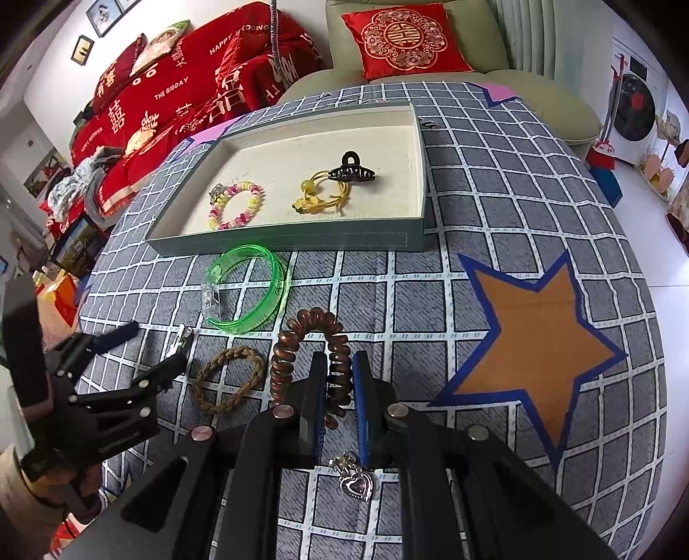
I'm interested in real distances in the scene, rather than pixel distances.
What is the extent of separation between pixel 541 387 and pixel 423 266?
0.117 meters

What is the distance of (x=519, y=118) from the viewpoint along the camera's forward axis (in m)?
0.253

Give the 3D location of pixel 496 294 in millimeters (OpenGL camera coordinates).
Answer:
(107, 0, -156)

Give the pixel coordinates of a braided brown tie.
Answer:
[228,379]

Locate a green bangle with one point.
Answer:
(248, 293)

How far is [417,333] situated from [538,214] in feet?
0.525

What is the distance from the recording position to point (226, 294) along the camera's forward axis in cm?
21.2

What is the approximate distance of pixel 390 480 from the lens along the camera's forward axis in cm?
12.0

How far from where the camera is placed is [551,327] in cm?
13.4

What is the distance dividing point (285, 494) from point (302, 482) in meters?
0.016

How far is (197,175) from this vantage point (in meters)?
0.303

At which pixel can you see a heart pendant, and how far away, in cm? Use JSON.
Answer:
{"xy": [358, 480], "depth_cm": 12.3}

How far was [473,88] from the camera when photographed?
323mm

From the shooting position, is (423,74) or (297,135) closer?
(297,135)

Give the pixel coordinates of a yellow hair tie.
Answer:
[319,194]

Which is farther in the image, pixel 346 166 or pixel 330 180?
pixel 330 180

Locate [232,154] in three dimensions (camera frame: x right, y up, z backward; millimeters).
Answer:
(-162, 216, -346)

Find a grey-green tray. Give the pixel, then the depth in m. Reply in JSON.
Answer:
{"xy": [302, 246], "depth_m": 0.206}

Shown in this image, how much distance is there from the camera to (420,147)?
202 millimetres

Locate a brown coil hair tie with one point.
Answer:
(302, 345)

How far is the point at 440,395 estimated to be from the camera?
13.7cm

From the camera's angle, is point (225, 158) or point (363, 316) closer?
point (363, 316)

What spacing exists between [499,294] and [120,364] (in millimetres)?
360
